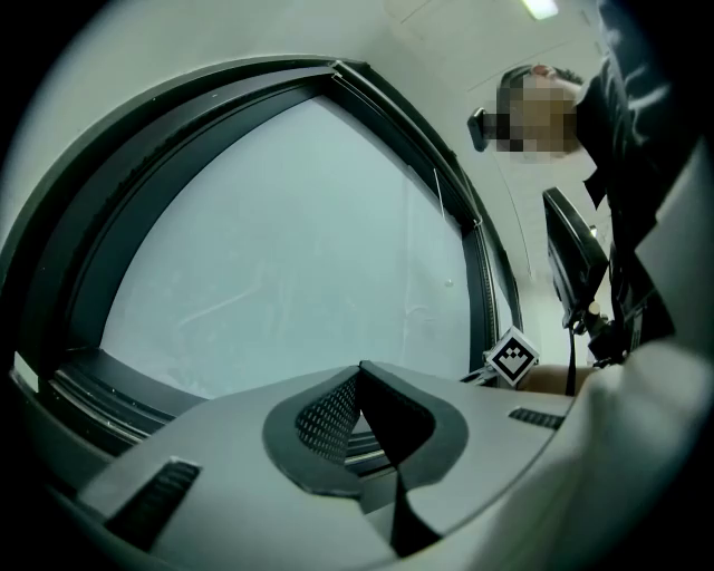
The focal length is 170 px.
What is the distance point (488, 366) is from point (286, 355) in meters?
0.312

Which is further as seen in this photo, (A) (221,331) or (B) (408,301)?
(B) (408,301)

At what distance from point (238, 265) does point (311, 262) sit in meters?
0.093

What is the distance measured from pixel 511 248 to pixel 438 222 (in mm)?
2451

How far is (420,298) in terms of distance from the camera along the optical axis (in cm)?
36.9

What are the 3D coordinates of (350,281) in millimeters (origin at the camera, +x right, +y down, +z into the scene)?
(-12, -6, 259)

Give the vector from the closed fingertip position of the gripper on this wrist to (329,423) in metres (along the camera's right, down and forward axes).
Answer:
(-0.023, 0.017, -0.039)

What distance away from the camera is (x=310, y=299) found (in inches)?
8.35

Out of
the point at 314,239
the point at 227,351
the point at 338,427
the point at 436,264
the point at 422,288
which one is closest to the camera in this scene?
the point at 338,427

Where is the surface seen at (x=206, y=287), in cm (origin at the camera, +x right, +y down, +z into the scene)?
(-15.7, 0.2, 14.0)

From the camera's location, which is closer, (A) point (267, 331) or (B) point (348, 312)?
(A) point (267, 331)

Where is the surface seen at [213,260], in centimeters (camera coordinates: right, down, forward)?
(-15.6, -2.7, 14.8)

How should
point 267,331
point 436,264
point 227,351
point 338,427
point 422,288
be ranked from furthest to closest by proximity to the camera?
point 436,264, point 422,288, point 267,331, point 227,351, point 338,427

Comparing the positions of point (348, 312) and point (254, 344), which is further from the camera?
point (348, 312)

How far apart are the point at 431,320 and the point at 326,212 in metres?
0.329

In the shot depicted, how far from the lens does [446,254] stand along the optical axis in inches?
20.89

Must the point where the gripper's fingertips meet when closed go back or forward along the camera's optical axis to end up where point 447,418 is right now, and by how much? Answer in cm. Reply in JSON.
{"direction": "back", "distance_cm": 6.0}

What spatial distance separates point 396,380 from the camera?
3.22 inches

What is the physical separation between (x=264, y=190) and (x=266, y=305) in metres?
0.158

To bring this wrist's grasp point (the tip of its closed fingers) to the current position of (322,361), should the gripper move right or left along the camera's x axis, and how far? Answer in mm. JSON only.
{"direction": "left", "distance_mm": 54}

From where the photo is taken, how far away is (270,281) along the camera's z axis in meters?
0.185

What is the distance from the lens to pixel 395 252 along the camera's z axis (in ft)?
1.136

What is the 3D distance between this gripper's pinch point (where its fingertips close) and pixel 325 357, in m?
0.115

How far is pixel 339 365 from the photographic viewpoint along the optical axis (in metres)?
0.215

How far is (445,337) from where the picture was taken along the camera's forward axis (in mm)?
415

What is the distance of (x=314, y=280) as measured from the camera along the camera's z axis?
22.1 cm
